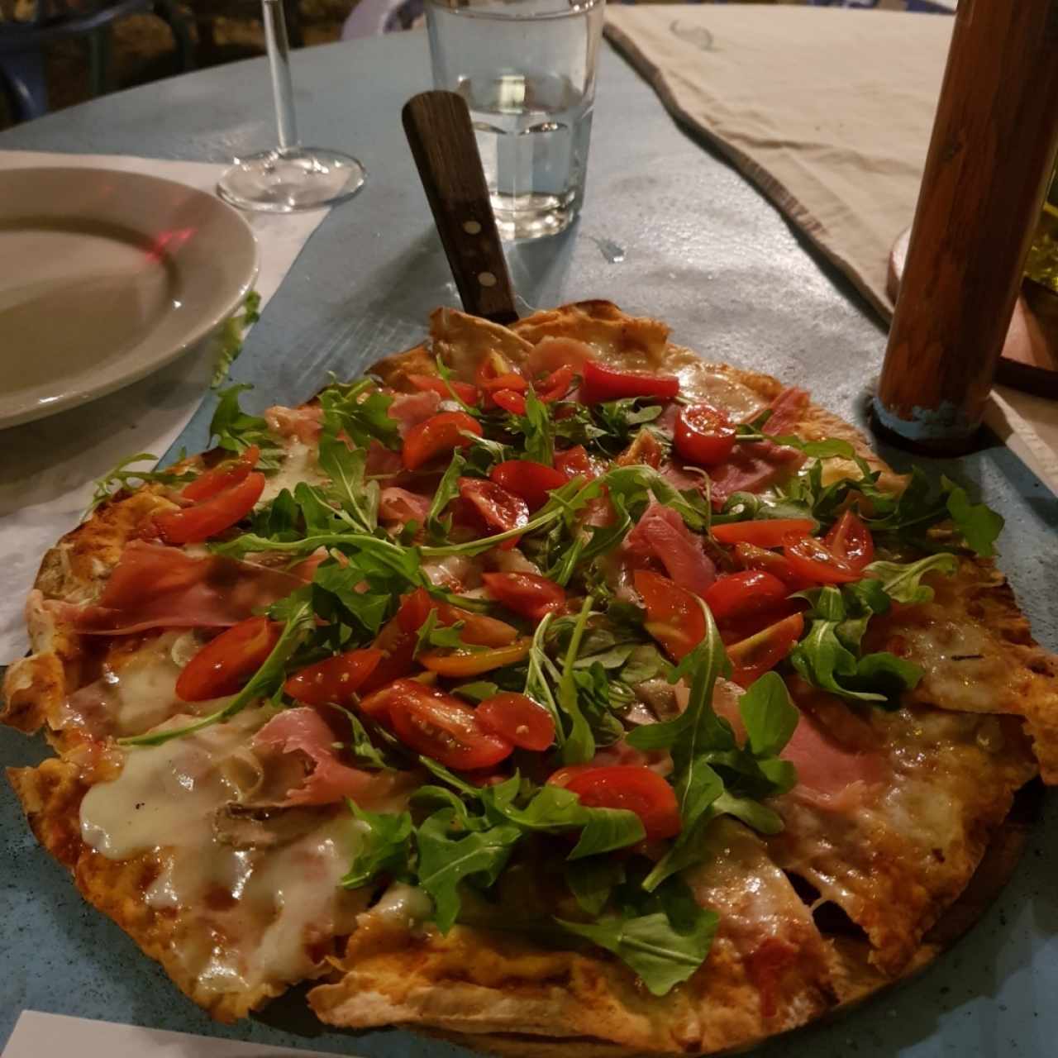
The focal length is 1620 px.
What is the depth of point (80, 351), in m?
0.67
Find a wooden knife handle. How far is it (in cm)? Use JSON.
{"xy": [460, 201], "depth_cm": 68.9}
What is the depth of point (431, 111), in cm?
70.2
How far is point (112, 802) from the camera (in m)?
0.47
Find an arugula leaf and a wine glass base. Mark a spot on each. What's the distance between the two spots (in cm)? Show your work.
Arugula leaf: at (259, 679), depth ≈ 49.4 cm
Wine glass base: at (291, 180), depth ≈ 86.9 cm
Offset across the image ≈ 23.7 cm
Depth offset = 86.9 - 49.4 = 37.5 cm
Straight-line distance = sqrt(offset across the image^2 + depth offset^2) = sqrt(23.7^2 + 37.5^2) = 44.4 cm
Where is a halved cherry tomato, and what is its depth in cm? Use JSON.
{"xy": [442, 727], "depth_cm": 47.9}
